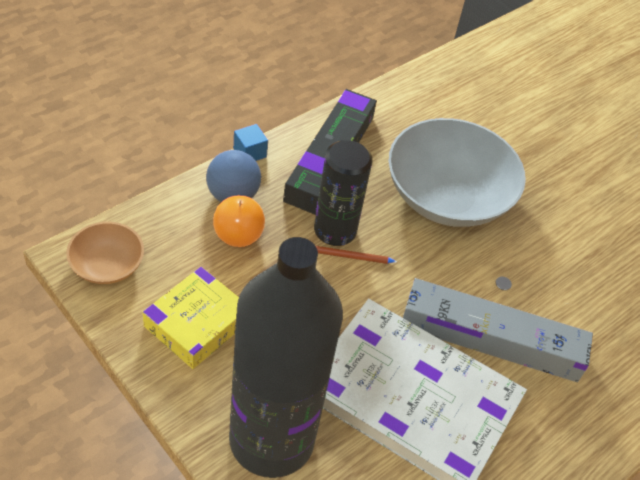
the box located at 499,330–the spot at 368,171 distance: 23 cm.
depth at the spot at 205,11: 256 cm.
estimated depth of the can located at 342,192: 101 cm.
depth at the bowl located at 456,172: 118 cm.
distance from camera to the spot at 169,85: 236 cm.
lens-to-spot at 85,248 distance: 104 cm.
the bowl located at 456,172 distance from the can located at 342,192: 23 cm.
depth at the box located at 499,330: 99 cm.
